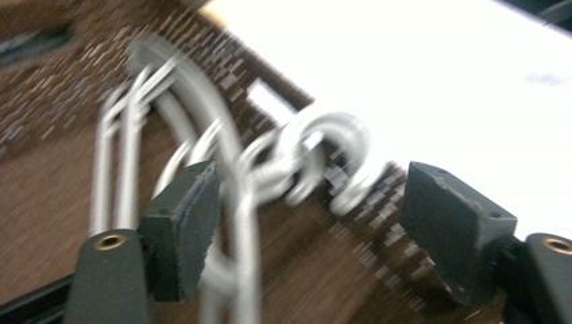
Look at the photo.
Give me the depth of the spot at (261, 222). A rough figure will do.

~27 cm

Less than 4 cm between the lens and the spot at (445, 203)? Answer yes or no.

no

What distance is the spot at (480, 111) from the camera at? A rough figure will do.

~40 cm

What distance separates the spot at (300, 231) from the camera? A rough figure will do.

~27 cm

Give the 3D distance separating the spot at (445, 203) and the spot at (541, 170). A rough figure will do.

~38 cm

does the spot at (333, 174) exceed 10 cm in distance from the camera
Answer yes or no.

yes

